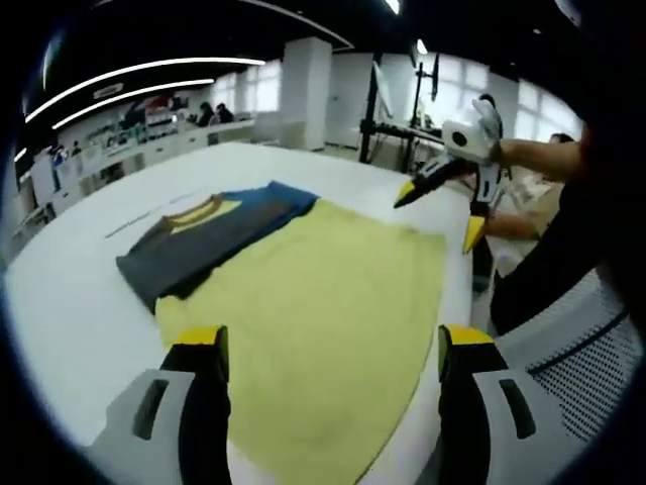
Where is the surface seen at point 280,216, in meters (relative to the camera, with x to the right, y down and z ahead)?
(-0.081, -0.032, 0.329)

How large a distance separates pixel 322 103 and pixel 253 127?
2.538 m

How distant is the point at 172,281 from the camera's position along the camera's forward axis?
181 mm

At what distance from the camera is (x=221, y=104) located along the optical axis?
361.2 centimetres

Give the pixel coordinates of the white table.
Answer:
[81, 303]

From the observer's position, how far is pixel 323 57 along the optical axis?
337.4 centimetres

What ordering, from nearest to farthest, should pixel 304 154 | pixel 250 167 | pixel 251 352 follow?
pixel 251 352, pixel 250 167, pixel 304 154

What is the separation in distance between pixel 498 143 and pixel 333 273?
285 millimetres

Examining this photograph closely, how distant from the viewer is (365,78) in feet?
12.509

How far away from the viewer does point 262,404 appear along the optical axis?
11.5 cm

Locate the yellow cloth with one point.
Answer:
(333, 303)

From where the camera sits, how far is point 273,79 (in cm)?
402.6

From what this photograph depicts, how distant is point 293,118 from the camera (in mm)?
3811

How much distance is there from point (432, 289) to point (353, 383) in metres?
0.149

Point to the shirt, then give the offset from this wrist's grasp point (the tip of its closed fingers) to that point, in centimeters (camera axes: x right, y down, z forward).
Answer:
(212, 232), offset (-17.4, -5.7, 15.7)

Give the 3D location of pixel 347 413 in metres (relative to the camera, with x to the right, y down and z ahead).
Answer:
(0.011, 0.129, 0.117)

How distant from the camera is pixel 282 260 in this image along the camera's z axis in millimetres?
254

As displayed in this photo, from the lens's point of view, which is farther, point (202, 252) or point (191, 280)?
point (202, 252)

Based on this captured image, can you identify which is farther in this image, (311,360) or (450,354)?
(311,360)

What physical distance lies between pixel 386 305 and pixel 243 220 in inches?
9.56
